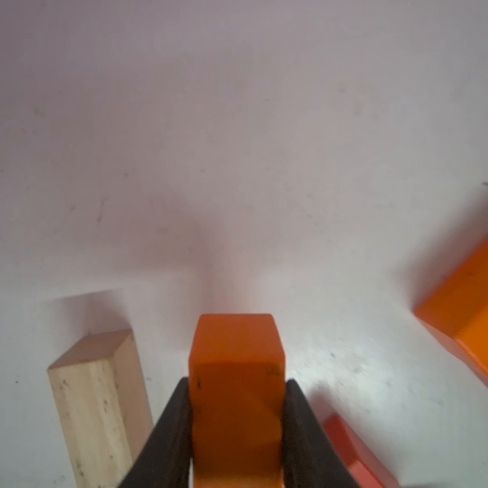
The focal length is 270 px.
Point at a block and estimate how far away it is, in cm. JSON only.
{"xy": [98, 385], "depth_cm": 12.1}
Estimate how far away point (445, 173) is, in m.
0.14
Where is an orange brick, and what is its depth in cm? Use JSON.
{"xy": [236, 358], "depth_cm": 7.6}
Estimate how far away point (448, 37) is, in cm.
13.2
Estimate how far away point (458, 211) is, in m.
0.14
